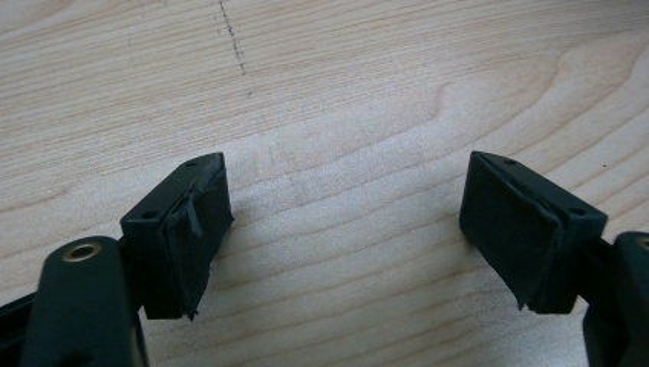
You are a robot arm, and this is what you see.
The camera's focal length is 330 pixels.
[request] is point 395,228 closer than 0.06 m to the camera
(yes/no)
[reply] no
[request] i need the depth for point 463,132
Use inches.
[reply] 4.7 in
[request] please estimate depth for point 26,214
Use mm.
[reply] 104 mm
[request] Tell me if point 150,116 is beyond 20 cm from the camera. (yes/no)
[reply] no
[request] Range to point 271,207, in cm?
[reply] 10.6 cm
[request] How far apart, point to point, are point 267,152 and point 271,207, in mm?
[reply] 21 mm
